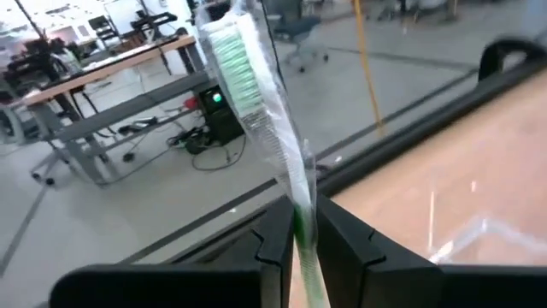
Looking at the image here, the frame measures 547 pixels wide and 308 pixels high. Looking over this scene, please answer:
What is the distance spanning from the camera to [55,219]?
202.5 centimetres

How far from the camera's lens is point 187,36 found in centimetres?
216.7

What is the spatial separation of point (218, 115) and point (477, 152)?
2092mm

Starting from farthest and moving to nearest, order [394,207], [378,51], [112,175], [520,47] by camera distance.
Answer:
[378,51], [112,175], [520,47], [394,207]

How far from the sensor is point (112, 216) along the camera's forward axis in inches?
73.21

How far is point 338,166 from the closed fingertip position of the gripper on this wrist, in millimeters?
183

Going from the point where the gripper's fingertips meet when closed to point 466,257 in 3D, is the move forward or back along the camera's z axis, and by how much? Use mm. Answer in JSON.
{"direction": "forward", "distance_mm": 82}

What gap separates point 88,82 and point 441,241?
89.47 inches

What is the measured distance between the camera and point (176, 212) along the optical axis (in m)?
1.703

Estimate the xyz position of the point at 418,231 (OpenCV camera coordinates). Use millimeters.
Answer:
(114, 60, 219)

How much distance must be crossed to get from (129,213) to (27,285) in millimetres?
607

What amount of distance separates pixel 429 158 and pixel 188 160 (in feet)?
6.993

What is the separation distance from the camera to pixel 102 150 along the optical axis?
2.371m

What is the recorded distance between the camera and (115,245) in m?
1.605

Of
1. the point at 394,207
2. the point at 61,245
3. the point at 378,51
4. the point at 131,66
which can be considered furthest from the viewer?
the point at 378,51

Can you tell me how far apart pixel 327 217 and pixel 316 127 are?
205.2 cm

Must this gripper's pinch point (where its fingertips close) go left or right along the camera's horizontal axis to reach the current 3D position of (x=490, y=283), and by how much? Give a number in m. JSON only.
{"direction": "right", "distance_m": 0.017}

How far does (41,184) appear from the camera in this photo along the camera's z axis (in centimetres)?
261.2

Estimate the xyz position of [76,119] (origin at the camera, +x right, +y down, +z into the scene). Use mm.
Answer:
(-1702, -319, 2340)

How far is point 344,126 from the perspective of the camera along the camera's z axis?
200.1cm

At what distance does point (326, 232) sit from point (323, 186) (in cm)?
18.8

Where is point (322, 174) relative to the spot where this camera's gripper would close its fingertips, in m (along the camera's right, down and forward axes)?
(0.037, -0.001, 0.170)

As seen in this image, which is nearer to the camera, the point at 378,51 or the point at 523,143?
the point at 523,143

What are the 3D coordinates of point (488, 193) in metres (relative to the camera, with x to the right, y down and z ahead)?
(0.179, 0.031, 0.230)

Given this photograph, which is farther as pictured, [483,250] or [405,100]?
[405,100]

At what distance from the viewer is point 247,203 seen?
5.250 feet

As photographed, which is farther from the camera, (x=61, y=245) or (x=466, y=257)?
(x=61, y=245)
